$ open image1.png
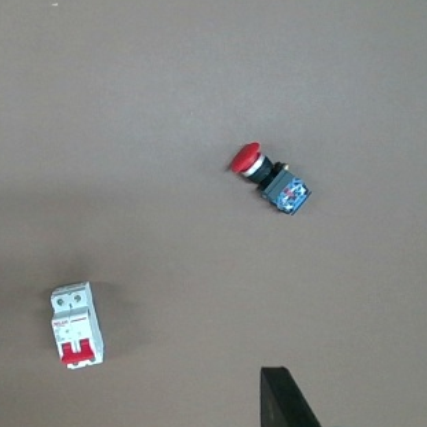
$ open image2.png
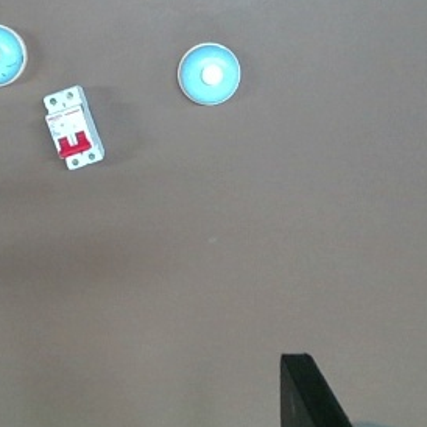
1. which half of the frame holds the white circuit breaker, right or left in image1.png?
left
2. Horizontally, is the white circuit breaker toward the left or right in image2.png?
left
